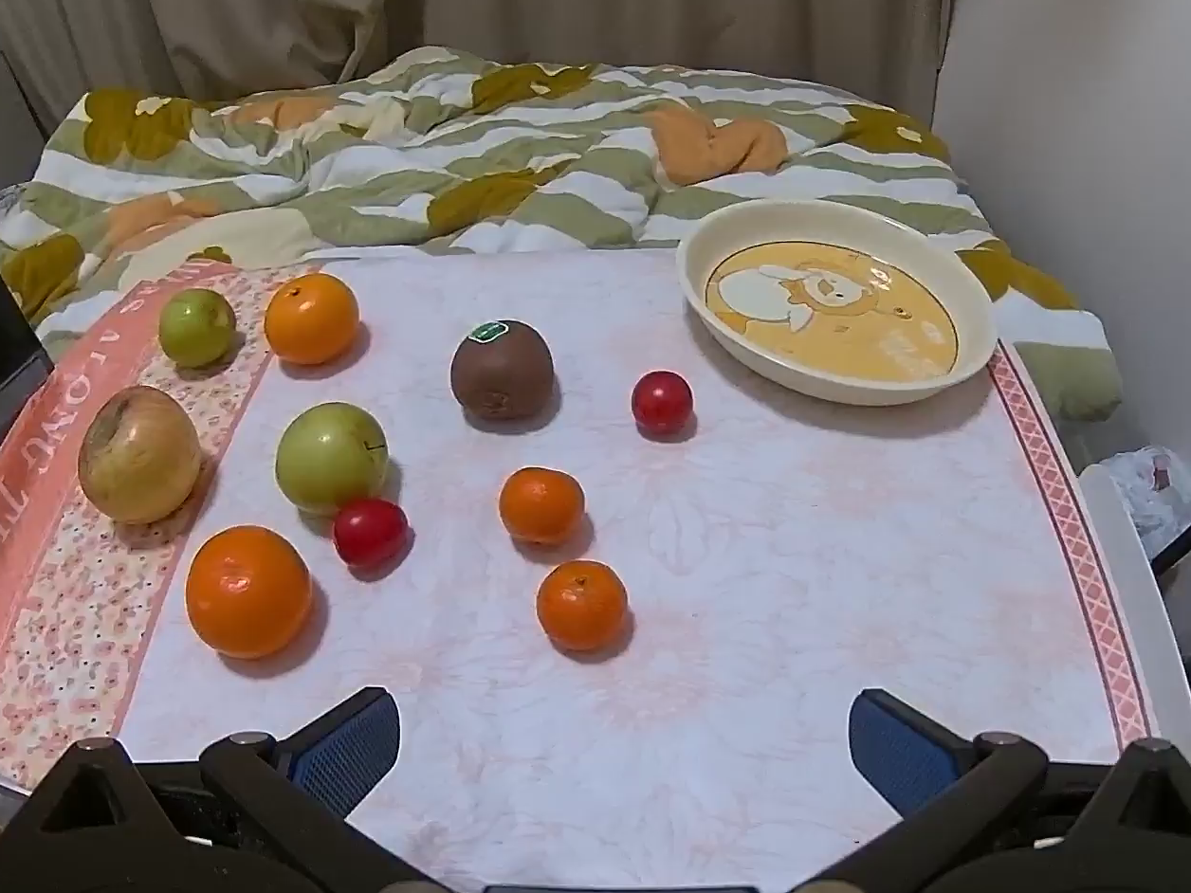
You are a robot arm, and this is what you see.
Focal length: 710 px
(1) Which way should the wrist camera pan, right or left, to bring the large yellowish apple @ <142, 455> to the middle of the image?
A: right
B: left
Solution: B
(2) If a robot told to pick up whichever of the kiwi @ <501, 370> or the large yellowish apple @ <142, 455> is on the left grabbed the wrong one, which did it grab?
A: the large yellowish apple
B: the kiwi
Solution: B
